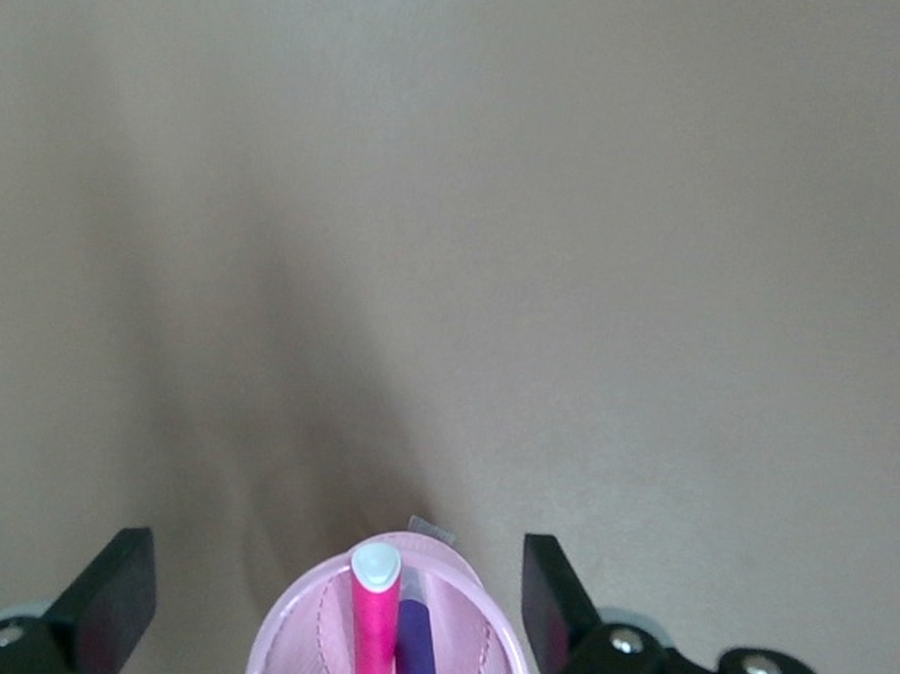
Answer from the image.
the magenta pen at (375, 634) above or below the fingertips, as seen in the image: below
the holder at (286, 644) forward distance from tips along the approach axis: 4 cm
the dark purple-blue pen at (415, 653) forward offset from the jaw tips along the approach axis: 4 cm
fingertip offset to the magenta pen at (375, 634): right: 1 cm; down: 5 cm; forward: 3 cm
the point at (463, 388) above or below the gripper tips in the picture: above
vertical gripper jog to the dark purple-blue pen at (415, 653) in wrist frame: down: 6 cm
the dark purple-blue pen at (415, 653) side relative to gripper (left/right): right
